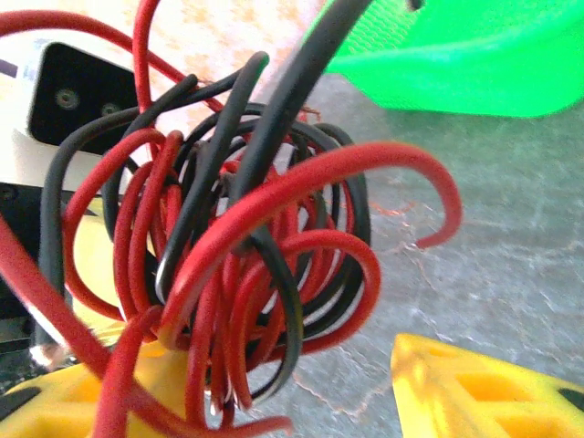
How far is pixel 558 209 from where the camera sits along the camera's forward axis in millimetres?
214

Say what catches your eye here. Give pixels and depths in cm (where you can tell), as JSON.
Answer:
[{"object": "green basket", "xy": [457, 45], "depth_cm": 19.9}, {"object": "cables", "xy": [246, 274]}]

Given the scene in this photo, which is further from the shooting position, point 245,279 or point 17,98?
point 17,98

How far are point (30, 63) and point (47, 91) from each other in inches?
0.51

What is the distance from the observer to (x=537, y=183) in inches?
9.09

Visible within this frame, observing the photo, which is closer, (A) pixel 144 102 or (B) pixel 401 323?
(A) pixel 144 102

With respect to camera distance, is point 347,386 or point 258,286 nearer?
point 258,286

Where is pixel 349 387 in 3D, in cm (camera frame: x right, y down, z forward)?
(3.7, 11.7, 24.2)

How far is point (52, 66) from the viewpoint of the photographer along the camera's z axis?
0.139 meters

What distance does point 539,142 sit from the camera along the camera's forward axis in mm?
244

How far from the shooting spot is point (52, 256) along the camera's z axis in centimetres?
7.6

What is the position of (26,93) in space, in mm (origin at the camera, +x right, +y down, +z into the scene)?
(-107, -49, 140)

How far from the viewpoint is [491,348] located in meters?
0.200

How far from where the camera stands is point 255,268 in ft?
0.252

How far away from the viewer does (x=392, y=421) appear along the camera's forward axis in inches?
8.40

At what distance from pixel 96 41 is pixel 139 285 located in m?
0.617

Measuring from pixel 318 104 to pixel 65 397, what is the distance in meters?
0.459

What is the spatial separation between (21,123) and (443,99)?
0.896 ft
